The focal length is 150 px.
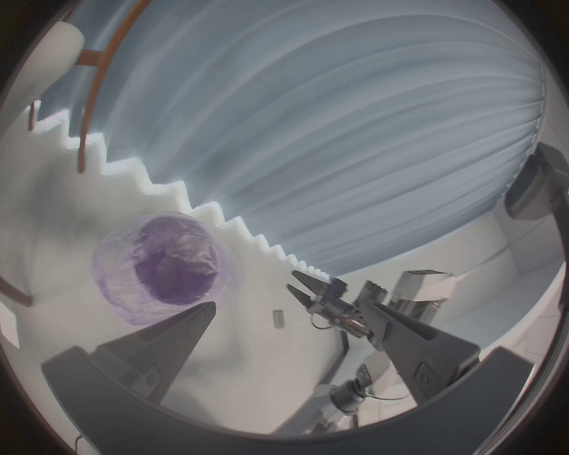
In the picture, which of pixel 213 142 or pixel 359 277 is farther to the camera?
pixel 359 277

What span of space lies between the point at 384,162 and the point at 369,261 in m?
1.411

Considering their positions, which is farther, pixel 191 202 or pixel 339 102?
pixel 191 202

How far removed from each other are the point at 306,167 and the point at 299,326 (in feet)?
3.476

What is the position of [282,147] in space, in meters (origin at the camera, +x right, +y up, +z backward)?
(-0.003, 0.233, -0.407)

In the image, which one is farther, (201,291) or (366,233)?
(366,233)

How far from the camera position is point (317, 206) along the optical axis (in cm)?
74.1

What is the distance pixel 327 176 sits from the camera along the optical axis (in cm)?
60.3

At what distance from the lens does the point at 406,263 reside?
5.168 ft

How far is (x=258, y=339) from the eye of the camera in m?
0.646

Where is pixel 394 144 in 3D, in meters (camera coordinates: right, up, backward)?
(0.420, 0.319, -0.456)

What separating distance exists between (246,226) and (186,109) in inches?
24.70

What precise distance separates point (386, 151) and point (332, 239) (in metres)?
0.680

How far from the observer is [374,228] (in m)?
0.979

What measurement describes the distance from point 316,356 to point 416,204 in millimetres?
1375

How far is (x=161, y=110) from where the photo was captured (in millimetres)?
308

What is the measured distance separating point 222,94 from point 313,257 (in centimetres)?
126.0

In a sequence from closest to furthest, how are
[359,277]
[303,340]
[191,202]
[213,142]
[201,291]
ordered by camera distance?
[201,291] < [213,142] < [191,202] < [303,340] < [359,277]

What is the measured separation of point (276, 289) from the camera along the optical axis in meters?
0.951

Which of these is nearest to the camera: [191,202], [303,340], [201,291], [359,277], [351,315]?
[351,315]

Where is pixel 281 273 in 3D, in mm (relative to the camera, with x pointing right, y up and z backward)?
(-16, -319, -1075)

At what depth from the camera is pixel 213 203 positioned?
740 millimetres

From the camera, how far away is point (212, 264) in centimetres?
35.6
